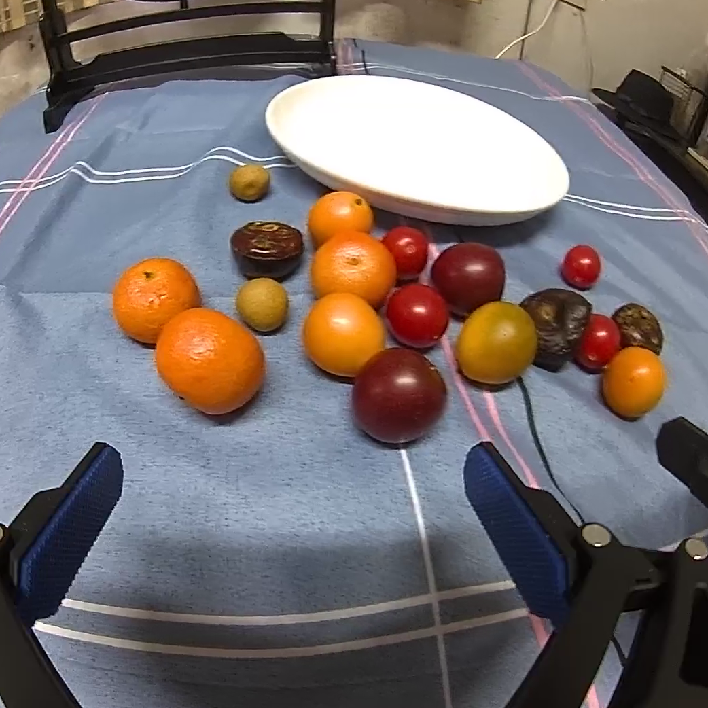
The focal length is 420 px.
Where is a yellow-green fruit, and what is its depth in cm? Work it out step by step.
Position in the image: (262, 299)
Opposite edges: (262, 278), (262, 331)
Span in the image = 331 - 278 = 53 px
True span ≈ 2.6 cm
Depth = focal length × true span / span in the image = 420 × 2.6 / 53 = 20.6 cm
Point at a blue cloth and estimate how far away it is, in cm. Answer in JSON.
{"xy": [289, 590], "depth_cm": 13.2}
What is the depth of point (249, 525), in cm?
14.8
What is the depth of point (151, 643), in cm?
11.6
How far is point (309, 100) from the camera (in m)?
0.35
